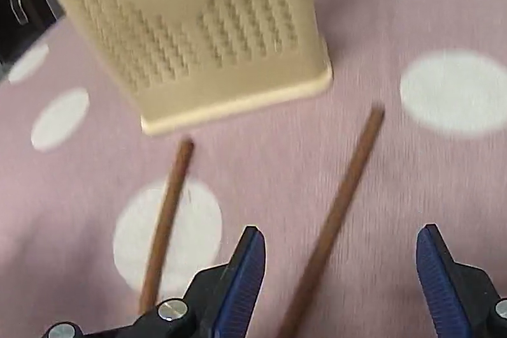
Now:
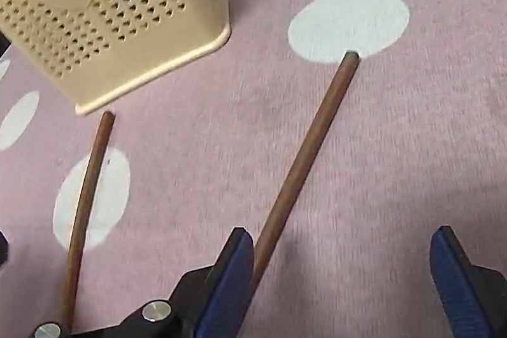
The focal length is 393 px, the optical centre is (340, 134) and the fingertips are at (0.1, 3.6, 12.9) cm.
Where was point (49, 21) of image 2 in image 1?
[137, 24]
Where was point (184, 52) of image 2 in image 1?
[281, 89]
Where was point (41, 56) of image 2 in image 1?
[118, 59]
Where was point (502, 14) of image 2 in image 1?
out of view
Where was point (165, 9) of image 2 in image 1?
[274, 38]
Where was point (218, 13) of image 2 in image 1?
[321, 53]
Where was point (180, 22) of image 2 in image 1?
[287, 55]
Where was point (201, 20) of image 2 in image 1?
[309, 58]
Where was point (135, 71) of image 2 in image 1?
[222, 97]
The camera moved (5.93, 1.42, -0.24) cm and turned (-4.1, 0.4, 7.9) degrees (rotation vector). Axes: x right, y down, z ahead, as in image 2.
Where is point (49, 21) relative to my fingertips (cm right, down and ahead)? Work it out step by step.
In image 1: (137, 24)
Lens distortion: too large to triangulate
Depth by eye ≈ 18.1 cm
Right of the camera ≈ -17.6 cm
Down from the camera ≈ -6.8 cm
Offset = (right, down, depth) - fingertips = (-17.6, -6.8, 18.1) - (0.1, 3.6, 12.9) = (-17.7, -10.4, 5.2) cm
Is that point where the fingertips would close? no
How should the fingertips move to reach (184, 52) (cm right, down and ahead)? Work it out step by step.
In image 1: (281, 89)
Lens distortion: too large to triangulate
Depth by eye ≈ 23.5 cm
Right of the camera ≈ -10.1 cm
Down from the camera ≈ -5.3 cm
Offset = (right, down, depth) - fingertips = (-10.1, -5.3, 23.5) - (0.1, 3.6, 12.9) = (-10.2, -8.9, 10.6) cm
Is that point where the fingertips would close? no
